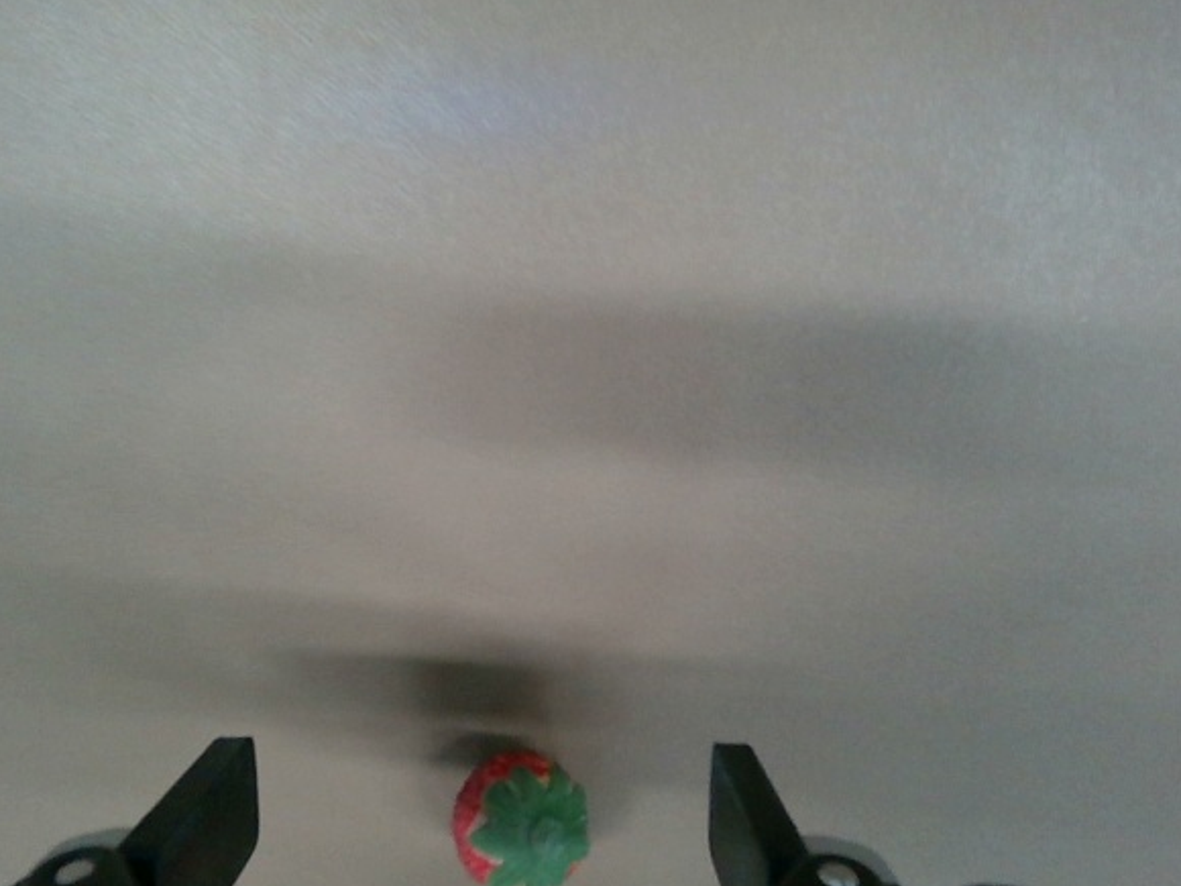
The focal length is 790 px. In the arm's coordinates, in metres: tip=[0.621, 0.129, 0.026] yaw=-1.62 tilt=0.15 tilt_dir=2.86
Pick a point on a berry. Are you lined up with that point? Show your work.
Berry: at (520, 821)
Where the gripper would land: (502, 680)
Error right in the picture ≈ 0.006 m
Error up in the picture ≈ -0.020 m
Picture right, in the arm's axes = (cos(yaw), sin(yaw)) = (cos(-1.62), sin(-1.62)) = (-0.049, -0.999)
Picture up, in the arm's axes = (-sin(yaw), cos(yaw)) = (0.999, -0.049)
Move = error right × picture right + error up × picture up = 0.006 × (-0.049, -0.999) + (-0.020) × (0.999, -0.049) = (-0.020, -0.005) m
New position = tip + move = (0.621, 0.129) + (-0.020, -0.005) = (0.601, 0.124) m
Distance to move = √((-0.020)² + (-0.005)²) = 0.021 m
Lined up (within 0.02 m)? 0.021 ≥ 0.02, so no
